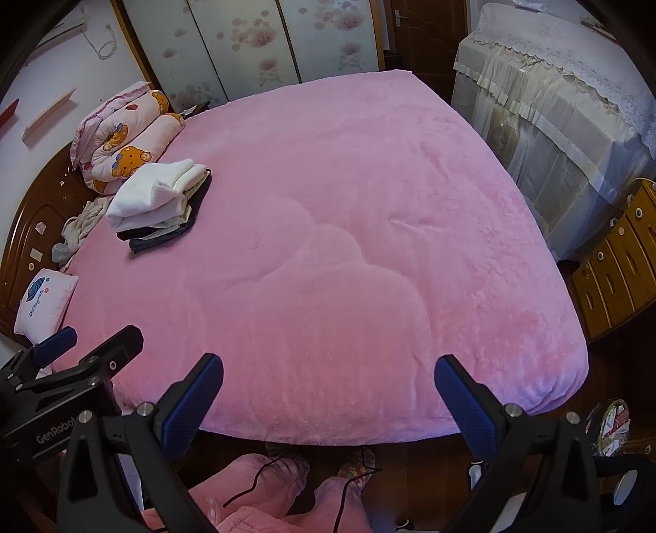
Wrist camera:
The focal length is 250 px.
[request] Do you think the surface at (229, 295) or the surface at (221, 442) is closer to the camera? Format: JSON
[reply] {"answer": "surface at (229, 295)"}
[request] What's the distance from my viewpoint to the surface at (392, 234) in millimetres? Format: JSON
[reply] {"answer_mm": 497}
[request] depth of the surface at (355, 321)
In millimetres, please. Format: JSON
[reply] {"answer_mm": 425}
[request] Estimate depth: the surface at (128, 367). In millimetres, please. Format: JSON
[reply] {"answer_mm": 444}
